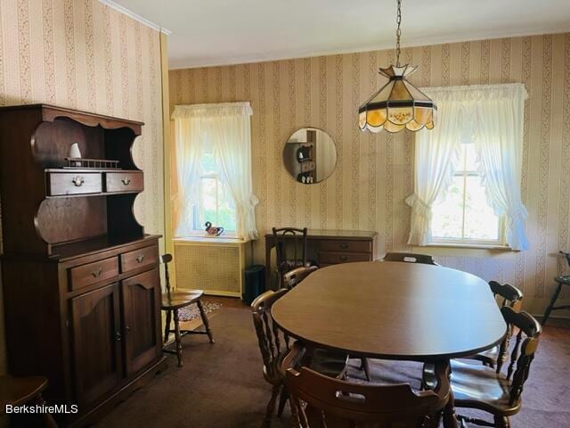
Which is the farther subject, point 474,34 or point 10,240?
point 474,34

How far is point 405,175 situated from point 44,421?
3.80m

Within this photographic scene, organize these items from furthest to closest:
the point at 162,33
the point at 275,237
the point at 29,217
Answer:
the point at 275,237 → the point at 162,33 → the point at 29,217

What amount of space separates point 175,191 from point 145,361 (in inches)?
110

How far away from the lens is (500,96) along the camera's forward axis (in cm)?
421

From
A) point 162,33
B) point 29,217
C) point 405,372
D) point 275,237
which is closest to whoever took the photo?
point 29,217

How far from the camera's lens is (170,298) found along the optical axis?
3461 mm

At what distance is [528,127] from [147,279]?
12.4ft

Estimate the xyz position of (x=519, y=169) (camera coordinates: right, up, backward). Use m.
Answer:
(2.30, 0.43, -4.24)

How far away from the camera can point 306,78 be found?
4895 millimetres

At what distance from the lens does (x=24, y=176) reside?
7.52 feet

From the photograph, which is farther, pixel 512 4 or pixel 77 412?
pixel 512 4

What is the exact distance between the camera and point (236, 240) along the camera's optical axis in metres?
5.11

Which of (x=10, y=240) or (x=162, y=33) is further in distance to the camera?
(x=162, y=33)

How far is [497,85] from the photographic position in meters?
4.22

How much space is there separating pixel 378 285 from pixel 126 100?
94.0 inches

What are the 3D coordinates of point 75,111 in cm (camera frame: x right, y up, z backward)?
(-119, 58, -245)

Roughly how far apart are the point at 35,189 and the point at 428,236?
364 centimetres

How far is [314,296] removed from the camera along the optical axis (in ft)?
7.76

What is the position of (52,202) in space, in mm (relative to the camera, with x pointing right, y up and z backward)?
(-1419, 68, -2648)

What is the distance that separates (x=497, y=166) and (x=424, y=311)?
2.79m

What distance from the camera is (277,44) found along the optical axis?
452cm

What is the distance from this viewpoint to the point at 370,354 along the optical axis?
1643mm
